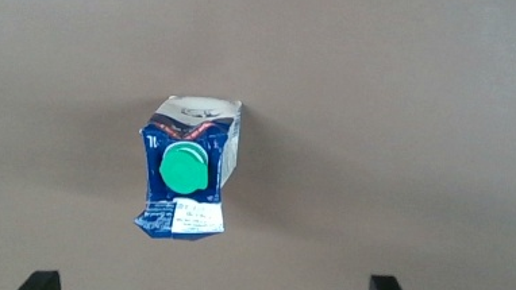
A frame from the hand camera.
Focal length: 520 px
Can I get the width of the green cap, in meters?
0.030

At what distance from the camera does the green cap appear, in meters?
0.334

